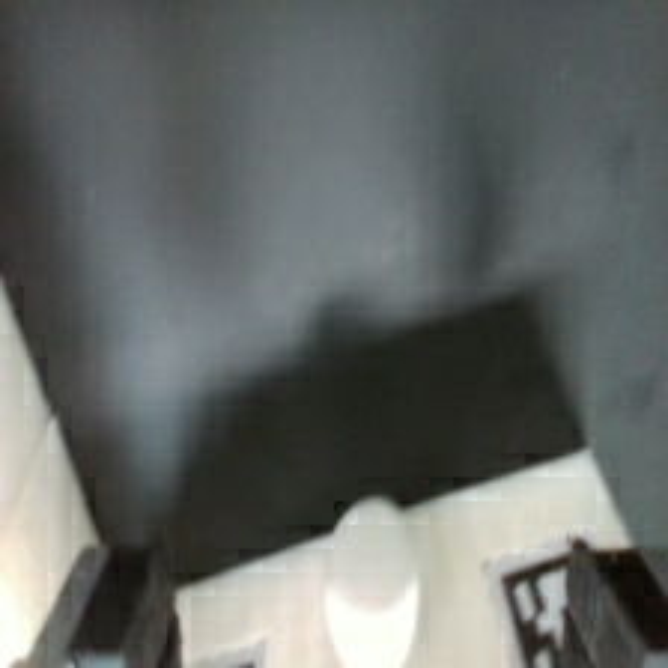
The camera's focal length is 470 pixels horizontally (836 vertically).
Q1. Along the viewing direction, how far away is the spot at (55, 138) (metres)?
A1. About 0.081 m.

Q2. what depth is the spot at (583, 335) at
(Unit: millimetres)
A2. 106 mm or so.

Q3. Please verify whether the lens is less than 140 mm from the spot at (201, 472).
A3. Yep.

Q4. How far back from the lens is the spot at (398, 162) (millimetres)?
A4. The spot at (398, 162) sits about 88 mm away.

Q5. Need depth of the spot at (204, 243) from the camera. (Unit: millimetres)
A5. 90 mm or so.

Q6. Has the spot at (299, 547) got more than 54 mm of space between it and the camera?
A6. Yep.

